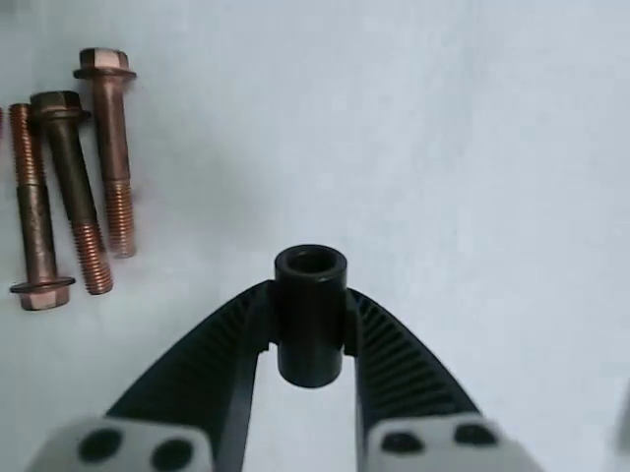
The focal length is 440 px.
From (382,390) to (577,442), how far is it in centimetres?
14.9

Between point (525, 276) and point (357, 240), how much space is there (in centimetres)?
7.0

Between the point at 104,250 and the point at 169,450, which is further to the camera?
the point at 104,250

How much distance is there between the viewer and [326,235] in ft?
0.59

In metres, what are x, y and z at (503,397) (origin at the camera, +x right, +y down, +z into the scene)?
(0.075, 0.068, 0.187)

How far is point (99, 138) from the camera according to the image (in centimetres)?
16.1

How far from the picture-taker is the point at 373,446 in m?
0.07

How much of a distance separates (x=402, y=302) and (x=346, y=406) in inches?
1.98

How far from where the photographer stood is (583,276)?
7.18 inches

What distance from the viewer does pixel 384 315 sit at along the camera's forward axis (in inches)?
4.70

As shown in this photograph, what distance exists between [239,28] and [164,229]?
0.08m

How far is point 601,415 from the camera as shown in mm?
188

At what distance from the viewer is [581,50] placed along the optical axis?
0.17 m

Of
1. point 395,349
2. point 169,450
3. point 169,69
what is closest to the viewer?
point 169,450

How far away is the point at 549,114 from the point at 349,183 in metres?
0.08

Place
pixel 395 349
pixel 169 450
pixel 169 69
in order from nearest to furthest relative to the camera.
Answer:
pixel 169 450
pixel 395 349
pixel 169 69

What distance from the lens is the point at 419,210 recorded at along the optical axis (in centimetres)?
17.9

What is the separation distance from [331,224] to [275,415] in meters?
0.08

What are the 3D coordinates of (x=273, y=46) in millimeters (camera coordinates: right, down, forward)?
(-19, -73, 171)

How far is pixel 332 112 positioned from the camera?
17.4cm

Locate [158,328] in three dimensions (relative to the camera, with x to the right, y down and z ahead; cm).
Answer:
(-6.7, 3.7, 18.0)

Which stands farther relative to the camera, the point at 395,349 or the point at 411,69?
the point at 411,69

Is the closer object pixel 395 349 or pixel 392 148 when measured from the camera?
pixel 395 349
